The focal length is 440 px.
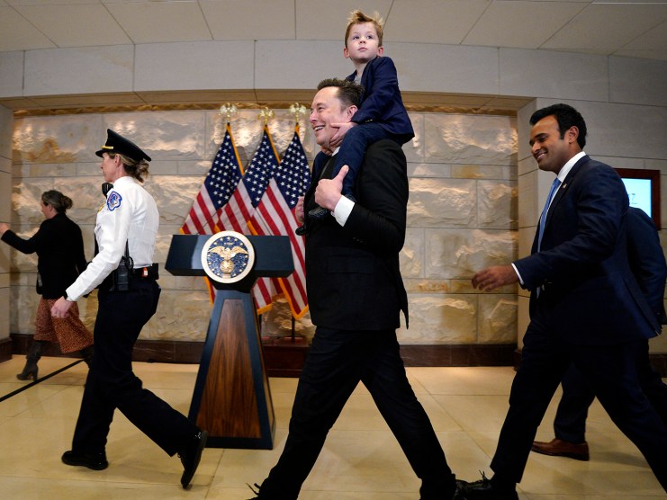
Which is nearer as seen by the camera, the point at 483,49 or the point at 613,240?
the point at 613,240

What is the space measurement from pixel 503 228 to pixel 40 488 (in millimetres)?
4366

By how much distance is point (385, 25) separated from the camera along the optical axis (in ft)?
12.9

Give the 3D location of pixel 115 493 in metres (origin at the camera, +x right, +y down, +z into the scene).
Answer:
(-0.99, 1.11, 1.93)

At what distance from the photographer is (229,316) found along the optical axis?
2.49 meters

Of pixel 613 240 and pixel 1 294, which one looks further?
pixel 1 294

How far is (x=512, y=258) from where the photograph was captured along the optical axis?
464 cm

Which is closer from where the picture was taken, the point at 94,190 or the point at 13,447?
the point at 13,447

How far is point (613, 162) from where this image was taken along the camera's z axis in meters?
4.41

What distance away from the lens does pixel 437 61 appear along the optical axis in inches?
166

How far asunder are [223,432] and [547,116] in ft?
7.50

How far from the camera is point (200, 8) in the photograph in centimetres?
358

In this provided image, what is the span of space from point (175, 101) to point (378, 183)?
364 centimetres

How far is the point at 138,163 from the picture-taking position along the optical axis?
7.24ft

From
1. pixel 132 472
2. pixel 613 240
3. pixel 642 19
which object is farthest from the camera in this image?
pixel 642 19

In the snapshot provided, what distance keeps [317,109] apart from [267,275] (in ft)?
3.93

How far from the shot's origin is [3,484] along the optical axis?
1.96 metres

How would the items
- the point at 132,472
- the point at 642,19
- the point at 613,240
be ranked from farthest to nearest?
1. the point at 642,19
2. the point at 132,472
3. the point at 613,240

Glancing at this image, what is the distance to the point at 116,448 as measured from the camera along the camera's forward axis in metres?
2.40

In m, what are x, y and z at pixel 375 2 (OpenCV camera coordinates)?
(0.34, -2.01, 3.56)

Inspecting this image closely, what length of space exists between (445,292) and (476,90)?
2.00m

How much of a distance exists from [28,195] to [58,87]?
125 centimetres

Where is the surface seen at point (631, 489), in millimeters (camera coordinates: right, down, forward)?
(1417, 1145, 2172)
